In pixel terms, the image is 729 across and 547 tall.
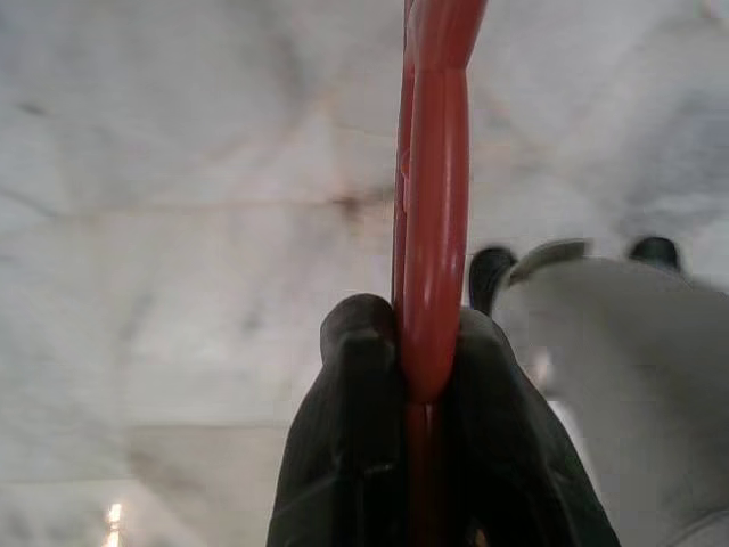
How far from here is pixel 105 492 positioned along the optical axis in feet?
2.710

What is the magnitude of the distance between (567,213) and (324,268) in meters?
0.336

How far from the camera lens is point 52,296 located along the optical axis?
807mm

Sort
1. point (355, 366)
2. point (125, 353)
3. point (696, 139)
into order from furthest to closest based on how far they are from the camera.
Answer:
point (125, 353) > point (696, 139) > point (355, 366)

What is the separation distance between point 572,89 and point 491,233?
0.679ft

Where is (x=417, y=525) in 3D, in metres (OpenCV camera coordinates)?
(0.007, 0.036, 0.066)

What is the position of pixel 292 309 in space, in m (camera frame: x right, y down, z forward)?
(-0.111, 0.050, 0.665)

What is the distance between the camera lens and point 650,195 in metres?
0.601

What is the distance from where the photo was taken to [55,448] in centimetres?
83.0

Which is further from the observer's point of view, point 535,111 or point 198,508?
point 198,508

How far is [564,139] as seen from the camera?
59.8 cm

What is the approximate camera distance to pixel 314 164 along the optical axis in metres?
0.629

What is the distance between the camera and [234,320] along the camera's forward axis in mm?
679

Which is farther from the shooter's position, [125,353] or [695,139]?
[125,353]

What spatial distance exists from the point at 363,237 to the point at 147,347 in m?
0.404

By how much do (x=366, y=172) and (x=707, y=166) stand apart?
17.30 inches

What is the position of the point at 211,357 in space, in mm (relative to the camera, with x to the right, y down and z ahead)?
(-240, 125, 703)

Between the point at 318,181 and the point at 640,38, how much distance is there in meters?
0.445

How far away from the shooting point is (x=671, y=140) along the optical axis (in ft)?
1.933

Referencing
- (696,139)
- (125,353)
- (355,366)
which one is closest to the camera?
(355,366)

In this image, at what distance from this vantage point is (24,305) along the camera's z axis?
81.9cm

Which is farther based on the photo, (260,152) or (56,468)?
(56,468)

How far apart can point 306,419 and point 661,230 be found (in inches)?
26.53
